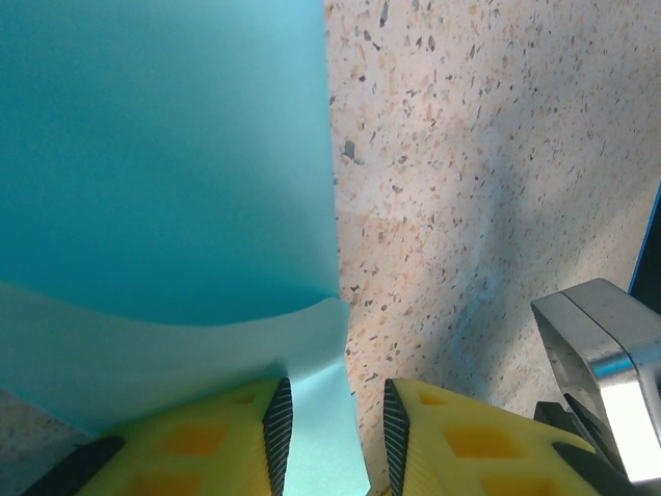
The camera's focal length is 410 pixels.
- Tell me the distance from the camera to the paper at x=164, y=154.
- 61 mm
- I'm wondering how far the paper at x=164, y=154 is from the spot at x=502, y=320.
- 167 mm
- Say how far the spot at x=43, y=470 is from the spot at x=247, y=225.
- 50 mm
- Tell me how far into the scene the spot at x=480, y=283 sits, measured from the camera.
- 155 mm
